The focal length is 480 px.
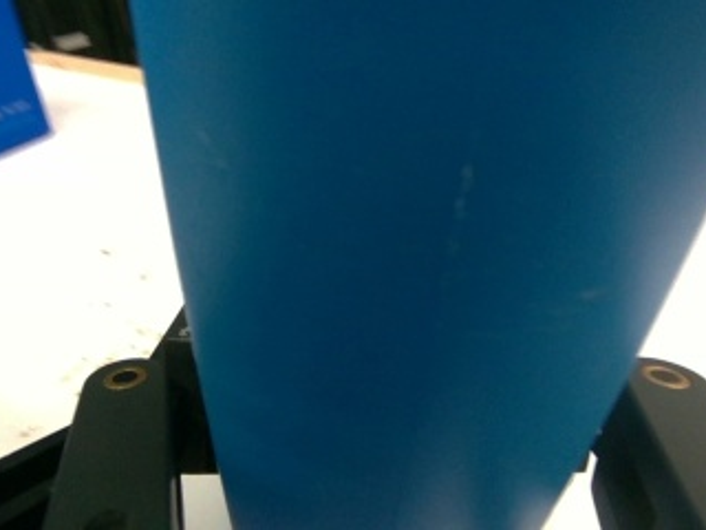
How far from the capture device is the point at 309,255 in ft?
0.145

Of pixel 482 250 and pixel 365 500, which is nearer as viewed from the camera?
pixel 482 250

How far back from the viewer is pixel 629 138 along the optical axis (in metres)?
0.039

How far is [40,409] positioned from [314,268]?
6.64 inches

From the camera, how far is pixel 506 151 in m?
0.038

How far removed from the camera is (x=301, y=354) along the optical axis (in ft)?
0.169

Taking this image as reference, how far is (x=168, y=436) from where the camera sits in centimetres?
6.3

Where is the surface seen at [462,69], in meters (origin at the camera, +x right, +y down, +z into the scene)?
(0.008, -0.014, 0.034)

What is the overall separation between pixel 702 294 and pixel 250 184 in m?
0.260

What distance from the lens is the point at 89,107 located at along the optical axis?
39.8cm

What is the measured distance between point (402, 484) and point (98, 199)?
0.904 ft

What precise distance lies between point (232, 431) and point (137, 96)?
0.436 metres

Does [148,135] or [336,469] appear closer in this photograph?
[336,469]

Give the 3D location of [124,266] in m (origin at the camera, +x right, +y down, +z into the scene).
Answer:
(-0.113, 0.001, 0.229)

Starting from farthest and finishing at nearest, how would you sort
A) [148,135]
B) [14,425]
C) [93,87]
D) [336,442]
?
[93,87] > [148,135] > [14,425] > [336,442]

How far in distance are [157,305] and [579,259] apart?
197 mm

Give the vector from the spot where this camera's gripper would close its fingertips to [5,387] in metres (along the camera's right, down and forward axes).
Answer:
(-0.131, 0.040, 0.057)

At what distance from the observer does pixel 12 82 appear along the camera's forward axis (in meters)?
0.308

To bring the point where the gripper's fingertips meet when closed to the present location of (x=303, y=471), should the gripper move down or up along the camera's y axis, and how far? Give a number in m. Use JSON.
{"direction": "down", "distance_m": 0.021}

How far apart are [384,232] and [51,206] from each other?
292 mm

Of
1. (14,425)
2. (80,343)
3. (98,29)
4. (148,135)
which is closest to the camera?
(14,425)

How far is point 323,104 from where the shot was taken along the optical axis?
0.036 meters

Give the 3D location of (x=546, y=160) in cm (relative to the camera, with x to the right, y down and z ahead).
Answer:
(1.5, -0.8, 3.9)

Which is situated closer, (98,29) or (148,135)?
(148,135)

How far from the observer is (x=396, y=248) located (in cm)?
4.3

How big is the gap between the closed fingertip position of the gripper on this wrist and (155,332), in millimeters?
120

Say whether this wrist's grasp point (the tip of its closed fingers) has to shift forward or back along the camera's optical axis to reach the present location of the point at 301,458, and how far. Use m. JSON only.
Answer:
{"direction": "back", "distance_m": 0.050}
